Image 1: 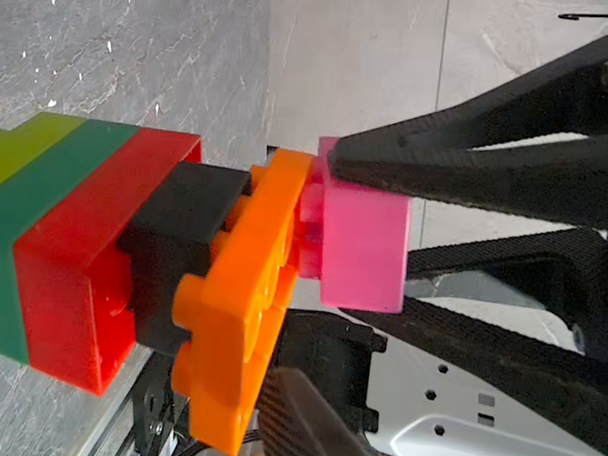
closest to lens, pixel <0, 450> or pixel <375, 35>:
pixel <0, 450>
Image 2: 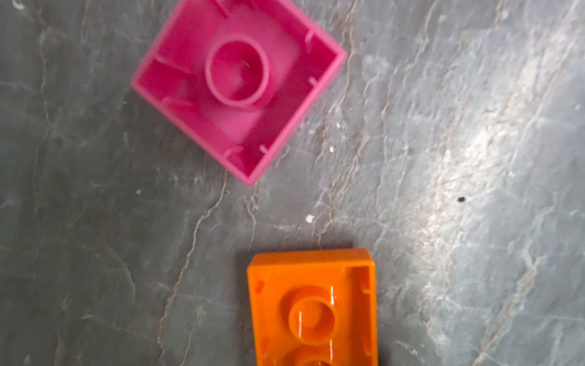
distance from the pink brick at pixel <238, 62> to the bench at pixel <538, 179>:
8.1 cm
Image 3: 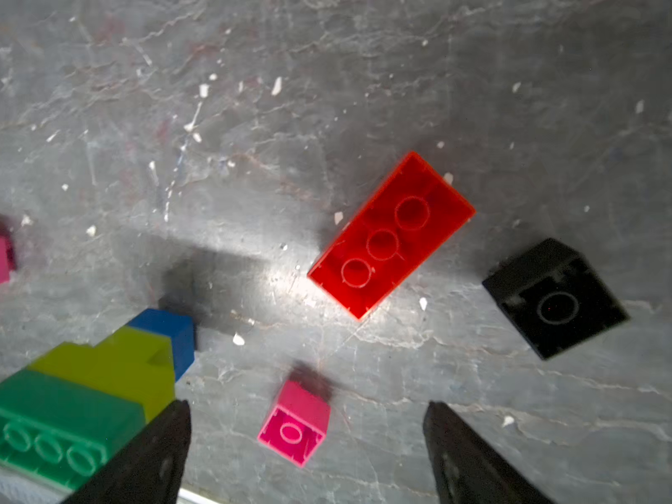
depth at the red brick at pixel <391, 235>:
11.9 cm
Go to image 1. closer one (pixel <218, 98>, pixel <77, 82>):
pixel <77, 82>
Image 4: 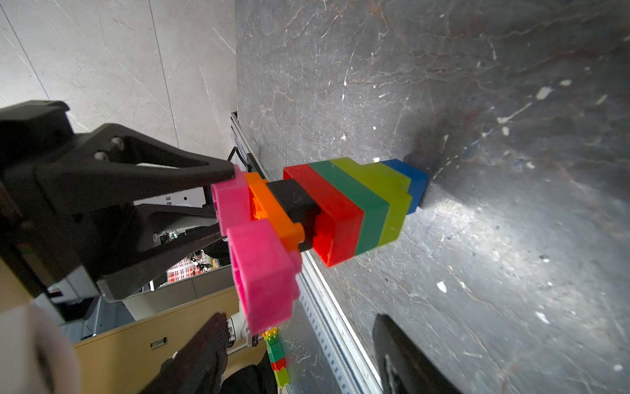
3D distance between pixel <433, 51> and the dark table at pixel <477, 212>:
10.6 cm
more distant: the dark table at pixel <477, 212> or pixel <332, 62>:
pixel <332, 62>
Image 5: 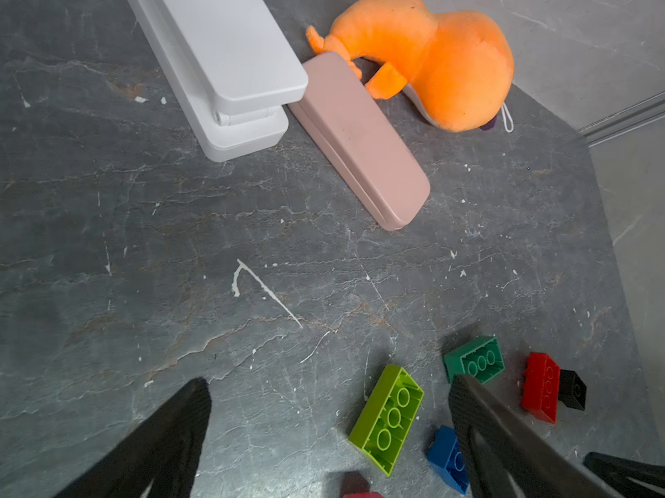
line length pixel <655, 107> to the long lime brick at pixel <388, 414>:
82.5 cm
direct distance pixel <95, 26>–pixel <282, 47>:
13.0 cm
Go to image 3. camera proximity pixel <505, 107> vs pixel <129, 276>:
pixel <505, 107>
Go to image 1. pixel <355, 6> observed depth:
65.1 cm
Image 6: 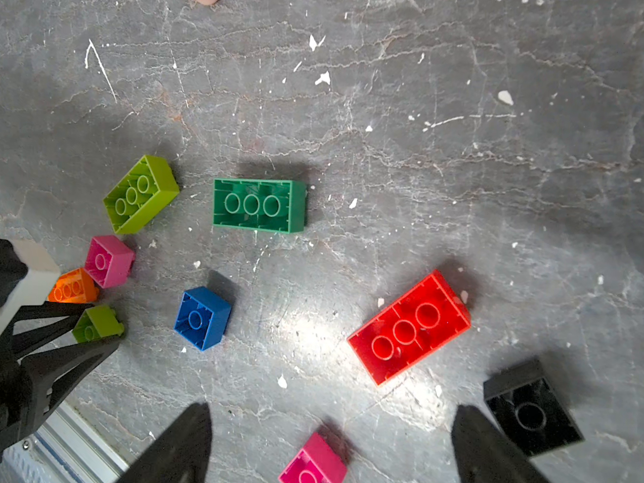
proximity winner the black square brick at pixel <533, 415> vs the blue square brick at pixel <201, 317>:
the black square brick
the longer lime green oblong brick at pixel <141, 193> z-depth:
27.4 cm
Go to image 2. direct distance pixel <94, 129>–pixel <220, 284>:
5.5 cm
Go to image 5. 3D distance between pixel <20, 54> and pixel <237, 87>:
13.5 cm
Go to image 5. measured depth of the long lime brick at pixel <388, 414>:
21.7 cm
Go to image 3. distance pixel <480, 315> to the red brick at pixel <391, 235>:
6.7 cm
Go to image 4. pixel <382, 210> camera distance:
13.7 cm
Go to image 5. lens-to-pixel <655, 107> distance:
57.5 cm
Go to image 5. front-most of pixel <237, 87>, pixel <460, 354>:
pixel <237, 87>
